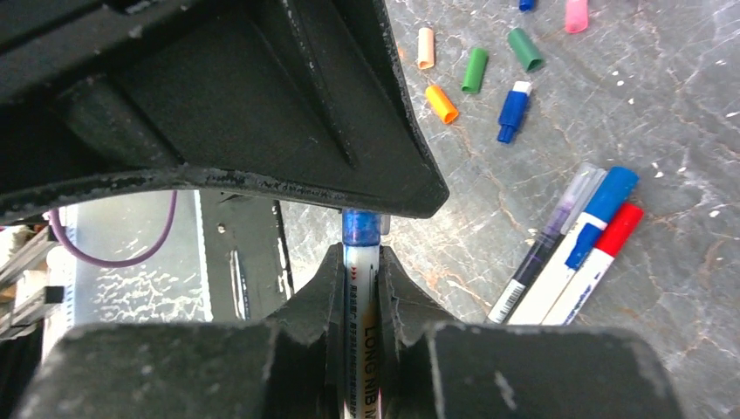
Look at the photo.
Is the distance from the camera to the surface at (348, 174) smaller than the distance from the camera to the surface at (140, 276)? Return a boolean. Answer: True
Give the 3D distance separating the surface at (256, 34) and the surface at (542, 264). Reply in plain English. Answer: Looks like 0.213 metres.
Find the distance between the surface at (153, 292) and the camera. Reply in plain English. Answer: Estimated at 0.475 metres.
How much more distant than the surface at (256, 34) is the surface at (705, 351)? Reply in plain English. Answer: About 0.108 metres.
